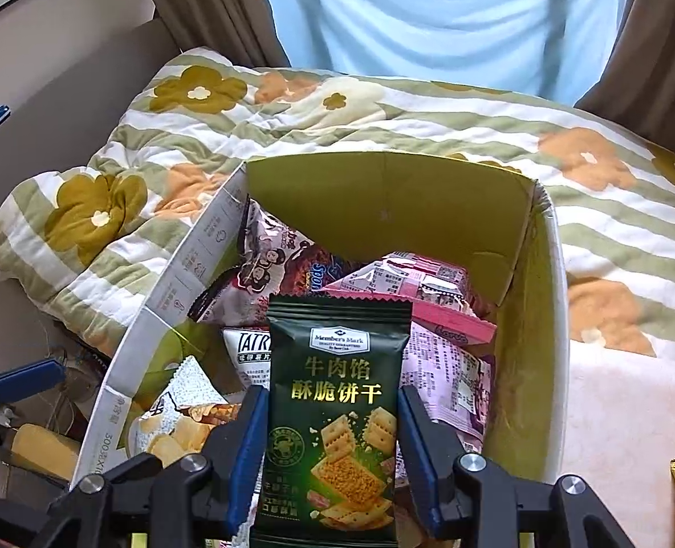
What is the distance between the camera and the surface at (285, 457)? Don't use digits.

Ten centimetres

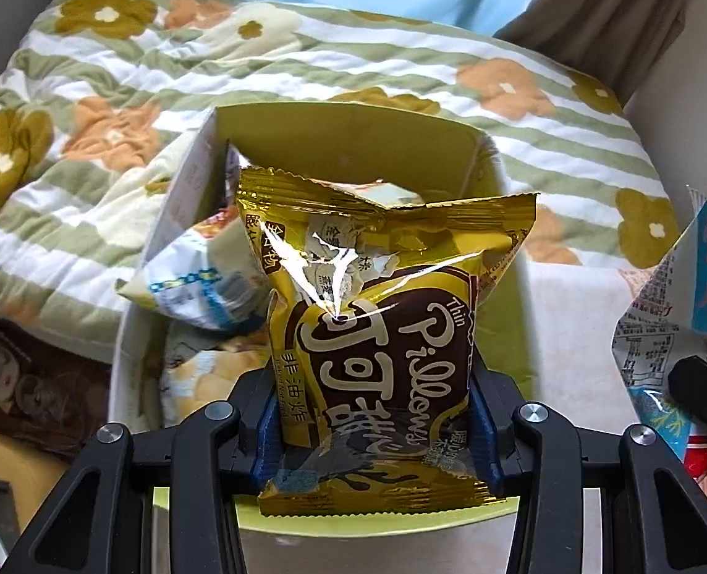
What is the distance between the camera and the surface at (460, 388)? Don't use digits.

Eight centimetres

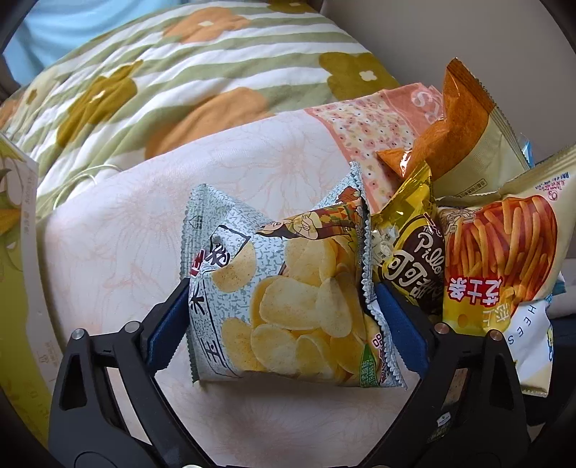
What is the distance between the camera and the surface at (448, 213)? Don't use digits.

Ten centimetres

